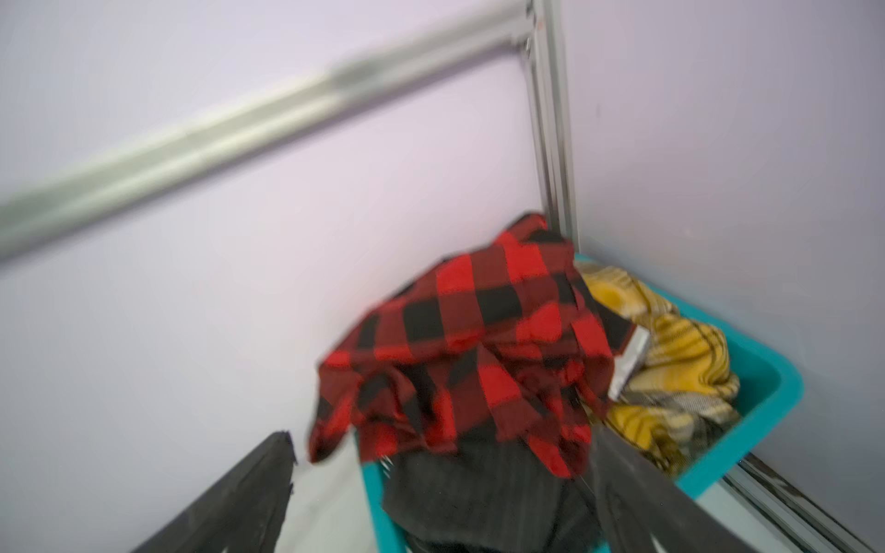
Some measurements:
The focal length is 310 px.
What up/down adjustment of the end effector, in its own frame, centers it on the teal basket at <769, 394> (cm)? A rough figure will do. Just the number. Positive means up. -10
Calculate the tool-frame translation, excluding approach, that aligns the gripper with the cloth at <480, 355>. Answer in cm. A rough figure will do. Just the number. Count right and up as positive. 4, -11
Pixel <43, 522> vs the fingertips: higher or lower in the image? lower
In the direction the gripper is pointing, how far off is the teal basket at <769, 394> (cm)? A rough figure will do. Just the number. 11
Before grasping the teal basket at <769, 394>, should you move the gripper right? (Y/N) Y
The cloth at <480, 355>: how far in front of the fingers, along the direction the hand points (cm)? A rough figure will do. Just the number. 16
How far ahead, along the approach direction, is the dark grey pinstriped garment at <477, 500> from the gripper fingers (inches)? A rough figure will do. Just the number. 3
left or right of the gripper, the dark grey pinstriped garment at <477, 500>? right
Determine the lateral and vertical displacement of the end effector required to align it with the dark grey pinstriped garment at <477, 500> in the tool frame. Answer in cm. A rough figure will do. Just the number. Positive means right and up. 3, -17
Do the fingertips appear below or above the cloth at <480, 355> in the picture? below
